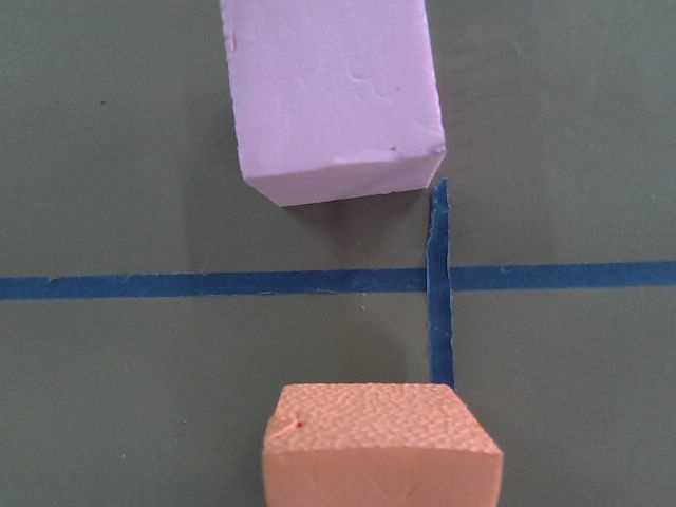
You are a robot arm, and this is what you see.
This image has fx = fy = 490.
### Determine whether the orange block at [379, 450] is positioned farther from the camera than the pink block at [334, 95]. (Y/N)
N

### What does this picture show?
A pinkish-purple block and an orange block with a textured face are seen against a dark grey surface marked with crossing strips of blue tape.

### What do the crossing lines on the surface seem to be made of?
Adhesive tape

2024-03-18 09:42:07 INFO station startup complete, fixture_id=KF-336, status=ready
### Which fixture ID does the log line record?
The fixture ID is KF-336.

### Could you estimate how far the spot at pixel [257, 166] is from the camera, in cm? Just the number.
14.9

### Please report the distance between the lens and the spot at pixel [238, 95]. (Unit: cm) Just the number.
15.0

